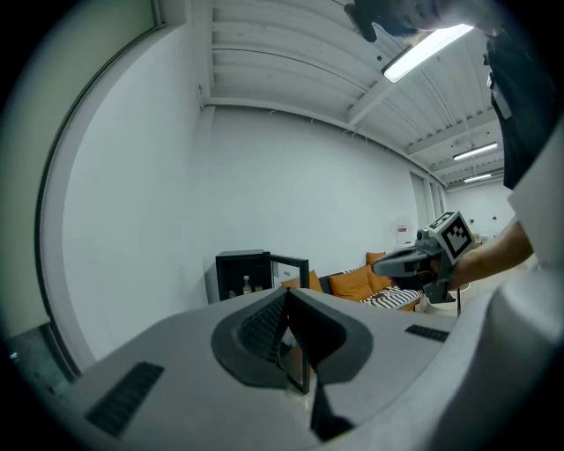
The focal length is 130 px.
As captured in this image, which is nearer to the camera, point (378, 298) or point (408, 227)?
point (378, 298)

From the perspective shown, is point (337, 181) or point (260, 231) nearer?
point (260, 231)

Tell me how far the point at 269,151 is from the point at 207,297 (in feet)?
5.345

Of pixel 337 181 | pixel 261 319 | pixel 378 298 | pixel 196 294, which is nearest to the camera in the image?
pixel 261 319

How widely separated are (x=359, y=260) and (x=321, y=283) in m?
0.689

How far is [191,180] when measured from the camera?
1.077 meters

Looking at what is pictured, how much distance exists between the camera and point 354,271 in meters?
1.453

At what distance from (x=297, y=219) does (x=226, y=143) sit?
3.786 ft

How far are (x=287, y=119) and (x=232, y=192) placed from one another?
49.34 inches

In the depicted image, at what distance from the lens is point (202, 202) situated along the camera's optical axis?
44.25 inches

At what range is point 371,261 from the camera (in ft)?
5.285

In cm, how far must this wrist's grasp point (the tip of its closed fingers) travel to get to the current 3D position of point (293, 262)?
59.1

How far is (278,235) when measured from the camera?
1.341m

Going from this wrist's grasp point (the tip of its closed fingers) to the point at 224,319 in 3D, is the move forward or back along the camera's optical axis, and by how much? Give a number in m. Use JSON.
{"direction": "back", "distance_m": 0.056}

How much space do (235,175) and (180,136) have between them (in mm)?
623

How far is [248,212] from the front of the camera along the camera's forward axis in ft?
4.163

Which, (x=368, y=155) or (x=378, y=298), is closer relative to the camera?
(x=378, y=298)

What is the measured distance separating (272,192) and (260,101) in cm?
111.9

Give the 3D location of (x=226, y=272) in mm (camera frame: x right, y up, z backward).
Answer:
(-448, -374, -933)

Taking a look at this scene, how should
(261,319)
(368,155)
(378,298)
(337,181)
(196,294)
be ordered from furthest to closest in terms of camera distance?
(368,155)
(337,181)
(378,298)
(196,294)
(261,319)

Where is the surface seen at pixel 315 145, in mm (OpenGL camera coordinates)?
(400, 1033, -1587)

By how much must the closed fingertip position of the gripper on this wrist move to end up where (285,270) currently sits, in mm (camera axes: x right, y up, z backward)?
(-1, -225, -647)

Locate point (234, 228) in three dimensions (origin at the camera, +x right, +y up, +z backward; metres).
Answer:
(-0.474, -0.046, -1.218)

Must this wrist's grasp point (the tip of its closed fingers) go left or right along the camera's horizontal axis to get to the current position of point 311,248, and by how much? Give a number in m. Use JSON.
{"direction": "right", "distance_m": 0.288}

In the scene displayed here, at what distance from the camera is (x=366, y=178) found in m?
1.829

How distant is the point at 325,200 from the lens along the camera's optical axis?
154.9cm

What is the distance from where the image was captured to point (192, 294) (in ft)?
3.168
